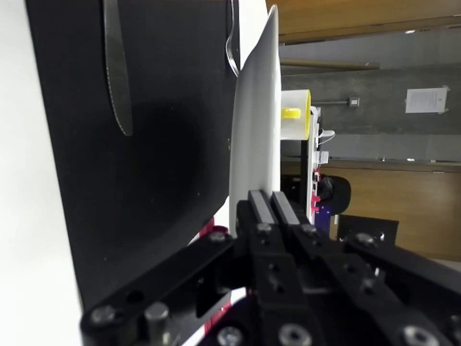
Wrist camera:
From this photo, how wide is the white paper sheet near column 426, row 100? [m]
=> Something like 0.279 m.
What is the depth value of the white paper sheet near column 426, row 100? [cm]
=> About 380.2 cm.
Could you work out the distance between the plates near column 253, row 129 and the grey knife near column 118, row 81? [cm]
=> Roughly 9.6 cm in a straight line.
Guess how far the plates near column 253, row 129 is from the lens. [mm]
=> About 198 mm from the camera.
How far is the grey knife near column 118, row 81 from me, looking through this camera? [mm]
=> 220 mm, roughly.
